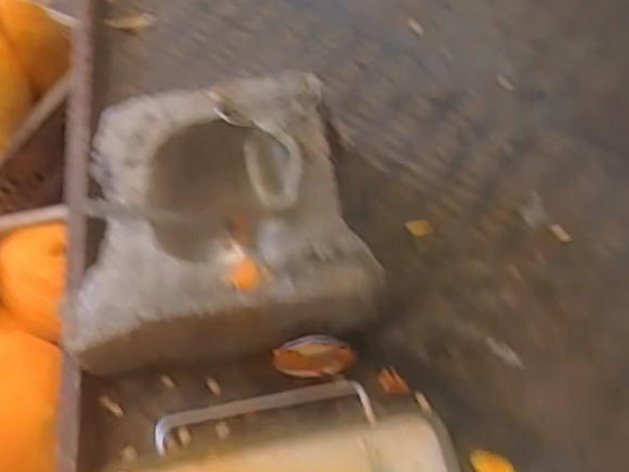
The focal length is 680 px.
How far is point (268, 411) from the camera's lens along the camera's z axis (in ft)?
1.951

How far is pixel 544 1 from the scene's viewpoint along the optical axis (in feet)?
3.076

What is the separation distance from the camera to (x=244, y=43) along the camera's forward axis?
2.780 feet

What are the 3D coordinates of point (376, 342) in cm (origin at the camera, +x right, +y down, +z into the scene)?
(5.7, 9.8, 62.8)

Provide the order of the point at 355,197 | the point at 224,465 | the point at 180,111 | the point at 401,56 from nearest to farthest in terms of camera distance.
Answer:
the point at 224,465 < the point at 180,111 < the point at 355,197 < the point at 401,56

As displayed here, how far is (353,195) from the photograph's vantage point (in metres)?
0.709

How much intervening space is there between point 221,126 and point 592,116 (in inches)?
16.16

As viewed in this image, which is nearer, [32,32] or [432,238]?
[432,238]

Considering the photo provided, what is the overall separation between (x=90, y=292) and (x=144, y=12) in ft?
1.507

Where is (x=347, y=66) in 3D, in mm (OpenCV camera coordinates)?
(40, -206, 826)

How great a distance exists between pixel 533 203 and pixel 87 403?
1.560ft

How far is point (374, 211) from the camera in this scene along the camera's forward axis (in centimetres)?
69.9

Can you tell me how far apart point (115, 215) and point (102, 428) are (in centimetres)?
19.5

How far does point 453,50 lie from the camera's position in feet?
2.771

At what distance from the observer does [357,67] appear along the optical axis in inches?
32.15

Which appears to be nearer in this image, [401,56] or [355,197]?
[355,197]

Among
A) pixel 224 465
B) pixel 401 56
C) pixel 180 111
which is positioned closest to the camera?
pixel 224 465

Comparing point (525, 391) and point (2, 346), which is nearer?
point (525, 391)

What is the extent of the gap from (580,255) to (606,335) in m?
0.083

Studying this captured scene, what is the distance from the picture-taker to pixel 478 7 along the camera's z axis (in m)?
0.885

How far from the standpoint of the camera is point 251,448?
0.572m

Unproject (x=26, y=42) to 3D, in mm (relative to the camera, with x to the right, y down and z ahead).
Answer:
(-379, -256, 892)

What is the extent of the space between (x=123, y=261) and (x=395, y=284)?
25.4cm
